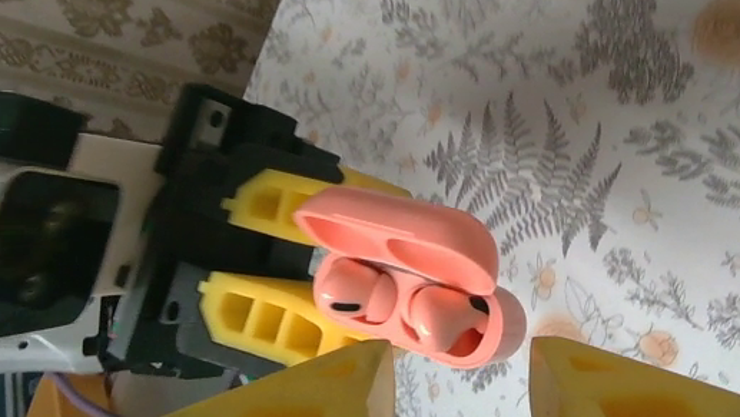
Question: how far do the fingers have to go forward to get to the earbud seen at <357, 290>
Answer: 1.9 inches

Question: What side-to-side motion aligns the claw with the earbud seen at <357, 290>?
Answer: left: 1.0 inches

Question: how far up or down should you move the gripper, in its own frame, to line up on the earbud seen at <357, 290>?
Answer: down: 0.9 inches

